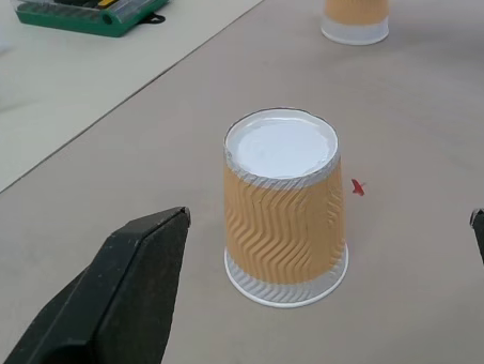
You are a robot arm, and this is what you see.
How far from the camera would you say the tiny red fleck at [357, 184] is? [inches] The depth is 11.1 inches.
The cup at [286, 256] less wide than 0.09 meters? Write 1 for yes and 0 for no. 1
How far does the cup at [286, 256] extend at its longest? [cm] Around 10.1 centimeters, longest side.
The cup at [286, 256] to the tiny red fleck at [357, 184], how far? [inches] Close to 3.9 inches.
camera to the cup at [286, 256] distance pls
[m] Roughly 0.202 meters.
